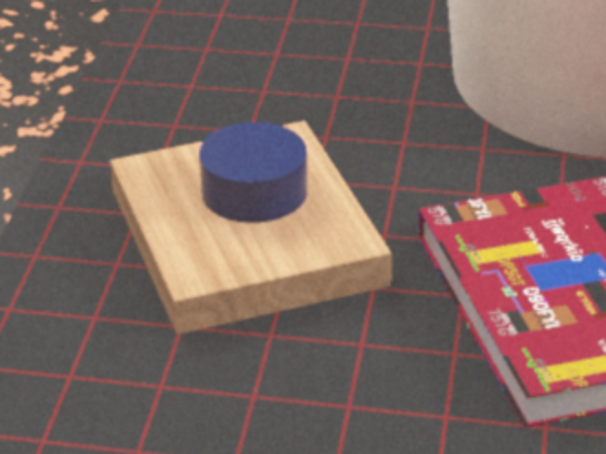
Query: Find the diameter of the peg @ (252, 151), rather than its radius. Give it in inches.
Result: about 1.8 inches
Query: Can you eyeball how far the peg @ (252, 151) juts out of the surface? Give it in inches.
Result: about 0.8 inches
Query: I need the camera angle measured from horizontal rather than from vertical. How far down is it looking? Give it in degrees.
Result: about 36°
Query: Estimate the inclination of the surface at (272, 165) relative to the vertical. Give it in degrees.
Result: about 90°
